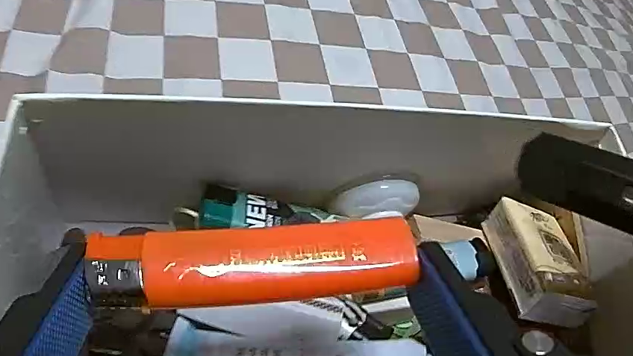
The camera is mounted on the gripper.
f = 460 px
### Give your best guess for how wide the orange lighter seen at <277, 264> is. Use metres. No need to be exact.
About 0.02 metres

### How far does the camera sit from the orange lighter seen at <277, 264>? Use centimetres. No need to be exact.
About 10 centimetres

